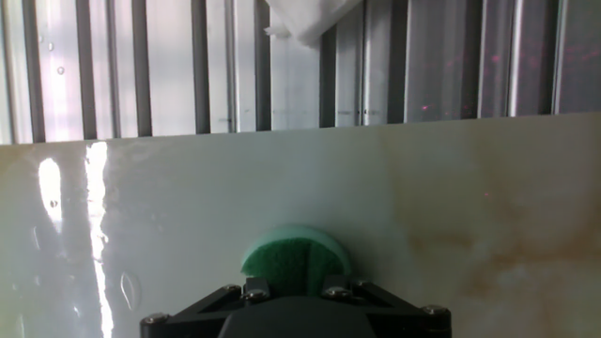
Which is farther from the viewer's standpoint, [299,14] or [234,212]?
[234,212]

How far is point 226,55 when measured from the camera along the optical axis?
263mm

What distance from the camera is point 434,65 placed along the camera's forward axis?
0.797ft

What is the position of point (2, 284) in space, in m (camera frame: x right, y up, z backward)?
(-0.221, -0.087, -0.311)

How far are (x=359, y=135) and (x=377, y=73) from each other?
0.038 metres

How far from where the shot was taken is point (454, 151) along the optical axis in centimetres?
24.6

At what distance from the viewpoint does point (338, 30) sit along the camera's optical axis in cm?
24.9

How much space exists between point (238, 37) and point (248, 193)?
0.319ft

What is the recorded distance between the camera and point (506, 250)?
249 mm

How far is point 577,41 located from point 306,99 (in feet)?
0.496

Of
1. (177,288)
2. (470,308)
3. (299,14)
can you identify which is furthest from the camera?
(177,288)

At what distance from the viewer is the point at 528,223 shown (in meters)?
0.245

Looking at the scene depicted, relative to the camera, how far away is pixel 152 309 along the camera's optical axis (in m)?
0.292

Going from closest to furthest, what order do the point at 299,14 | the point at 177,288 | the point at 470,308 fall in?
the point at 299,14
the point at 470,308
the point at 177,288

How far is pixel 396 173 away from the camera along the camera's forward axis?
0.253 meters

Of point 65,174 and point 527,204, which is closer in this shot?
point 527,204

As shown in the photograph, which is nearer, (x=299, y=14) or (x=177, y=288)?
(x=299, y=14)

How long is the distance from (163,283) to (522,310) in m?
0.227

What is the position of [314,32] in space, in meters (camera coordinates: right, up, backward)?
(0.006, 0.073, -0.231)

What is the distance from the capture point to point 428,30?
0.241 meters

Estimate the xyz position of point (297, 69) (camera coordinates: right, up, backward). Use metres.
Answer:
(-0.004, 0.058, -0.256)

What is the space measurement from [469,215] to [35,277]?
299mm

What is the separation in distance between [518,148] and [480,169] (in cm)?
2.3
